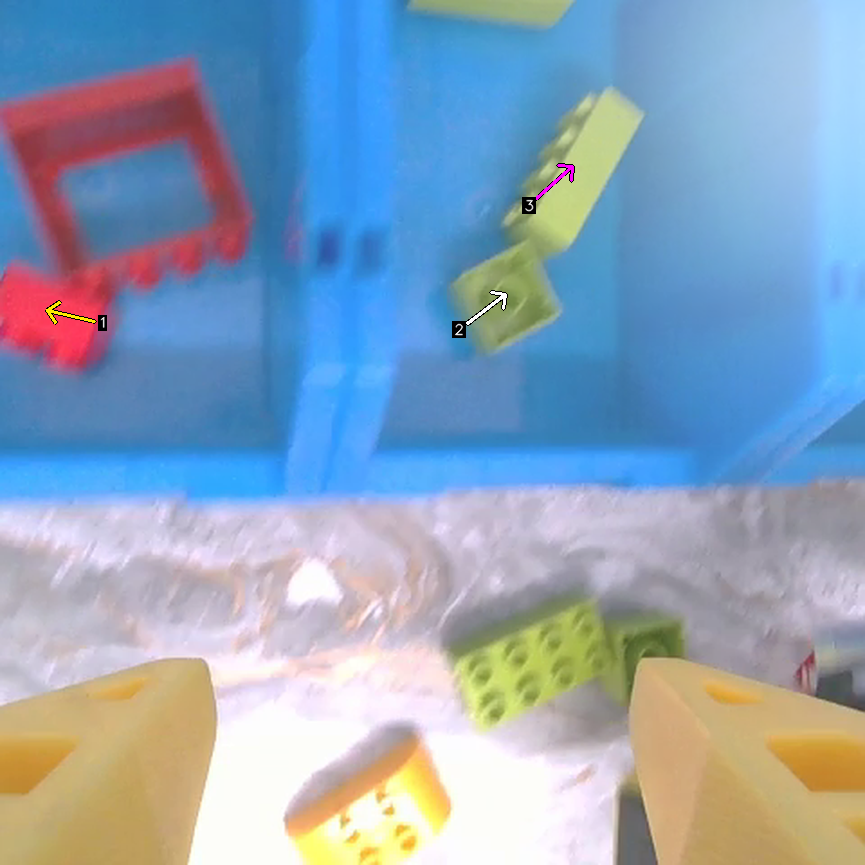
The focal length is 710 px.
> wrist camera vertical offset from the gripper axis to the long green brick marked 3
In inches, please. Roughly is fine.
Up by 2 inches.
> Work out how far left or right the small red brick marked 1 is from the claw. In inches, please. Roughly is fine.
Left by 5 inches.
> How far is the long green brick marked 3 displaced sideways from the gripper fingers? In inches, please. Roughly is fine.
Right by 2 inches.
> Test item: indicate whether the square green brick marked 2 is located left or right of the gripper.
Right.
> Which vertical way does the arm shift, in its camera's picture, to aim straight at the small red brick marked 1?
Up.
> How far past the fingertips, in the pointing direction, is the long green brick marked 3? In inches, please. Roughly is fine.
9 inches.
